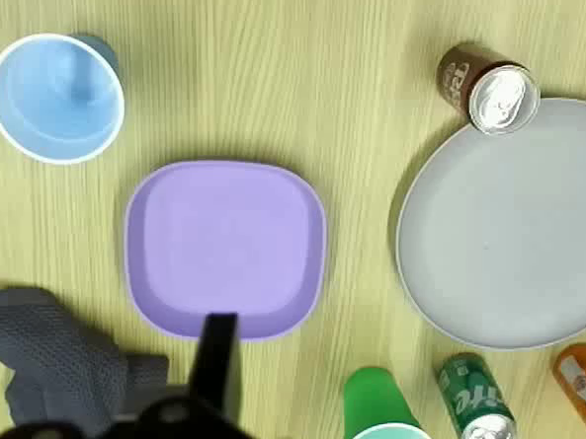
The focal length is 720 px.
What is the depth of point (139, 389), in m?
0.71
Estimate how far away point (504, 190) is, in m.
0.68
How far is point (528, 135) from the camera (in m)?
0.66
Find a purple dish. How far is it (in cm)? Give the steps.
Location: (224, 217)
Endpoints: (124, 245), (324, 254)
Size in the image = √((324 − 124)² + (254 − 245)²) = 200 px
Physical size ≈ 18.6 cm
Depth = focal length × physical size ÷ size in the image = 720 × 18.6 ÷ 200 = 67.0 cm
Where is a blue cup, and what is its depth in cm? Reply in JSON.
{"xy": [57, 99], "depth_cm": 59.9}
